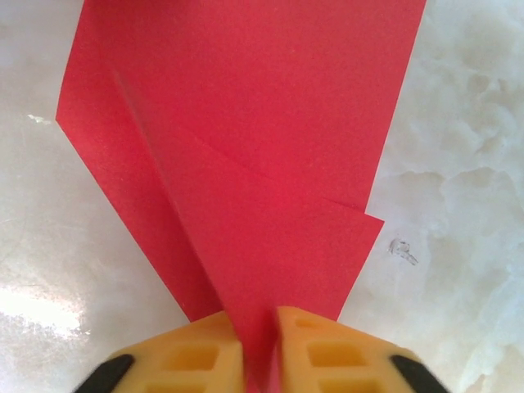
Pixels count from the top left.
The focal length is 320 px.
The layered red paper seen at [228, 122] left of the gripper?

Yes.

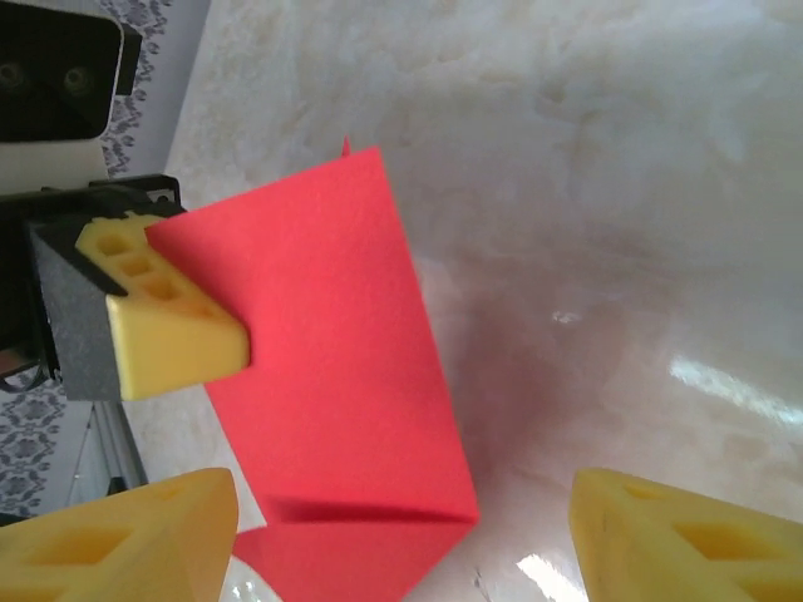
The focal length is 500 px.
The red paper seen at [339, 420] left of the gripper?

Yes.

